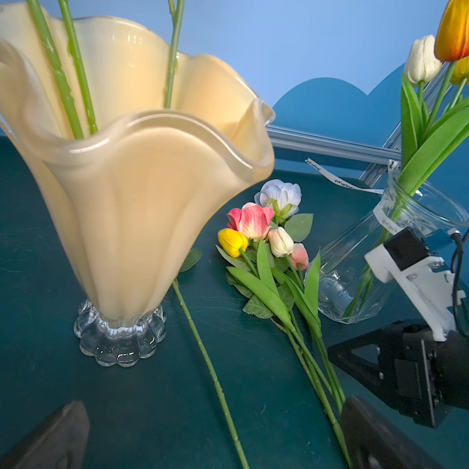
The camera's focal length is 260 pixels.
The distance from the camera to the yellow tulip seen at (466, 20) is 18.7 centimetres.
The TCP must translate sideways to align with the yellow tulip seen at (466, 20), by 17.8 centimetres right.
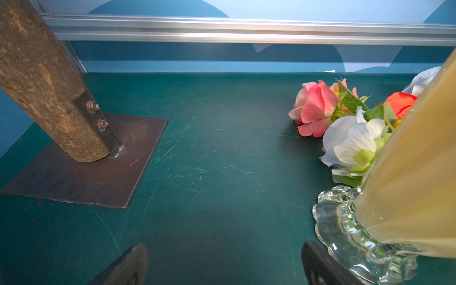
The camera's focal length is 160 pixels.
The distance from the camera to the dark base plate seen at (102, 182) is 18.1 centimetres.
The TCP must translate sideways to align with the dark base plate seen at (102, 182), by 14.0 centimetres left.
